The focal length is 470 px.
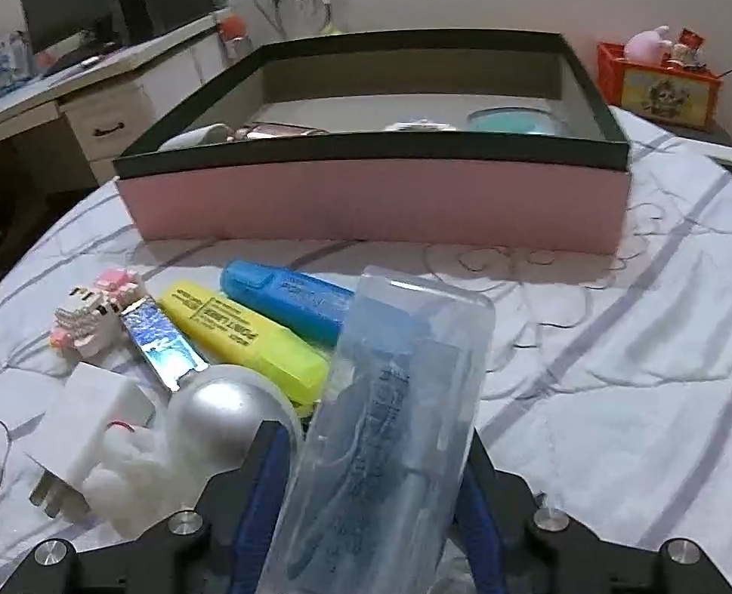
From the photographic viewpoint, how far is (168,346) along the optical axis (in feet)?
0.598

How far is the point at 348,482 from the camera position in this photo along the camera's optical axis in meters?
0.088

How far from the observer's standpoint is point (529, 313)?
0.605ft

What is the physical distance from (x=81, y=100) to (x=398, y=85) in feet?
3.342

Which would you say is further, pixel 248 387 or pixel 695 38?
pixel 695 38

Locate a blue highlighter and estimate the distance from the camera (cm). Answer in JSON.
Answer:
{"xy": [291, 293], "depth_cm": 19.7}

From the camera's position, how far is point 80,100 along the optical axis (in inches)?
38.04

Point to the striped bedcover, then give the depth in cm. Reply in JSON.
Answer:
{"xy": [676, 391], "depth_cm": 14.4}

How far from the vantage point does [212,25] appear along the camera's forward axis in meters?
1.157

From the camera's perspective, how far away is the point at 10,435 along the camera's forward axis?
6.63 inches

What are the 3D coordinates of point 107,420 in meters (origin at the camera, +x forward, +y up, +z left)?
(0.150, -0.045, 0.096)

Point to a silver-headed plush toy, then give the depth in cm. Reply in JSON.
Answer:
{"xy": [215, 417], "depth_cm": 12.4}

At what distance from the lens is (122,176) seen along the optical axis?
0.245m

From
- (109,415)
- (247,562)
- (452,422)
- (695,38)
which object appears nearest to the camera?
(247,562)

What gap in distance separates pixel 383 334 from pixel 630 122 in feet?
1.062

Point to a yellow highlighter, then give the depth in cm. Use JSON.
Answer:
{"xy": [245, 342], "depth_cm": 17.9}

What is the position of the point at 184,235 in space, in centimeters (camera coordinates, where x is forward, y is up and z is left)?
(26.5, 3.8, 10.9)

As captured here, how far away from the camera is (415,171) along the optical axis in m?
0.205

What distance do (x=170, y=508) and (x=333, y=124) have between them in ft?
1.025

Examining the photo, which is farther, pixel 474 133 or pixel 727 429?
pixel 474 133

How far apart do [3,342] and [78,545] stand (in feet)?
0.529
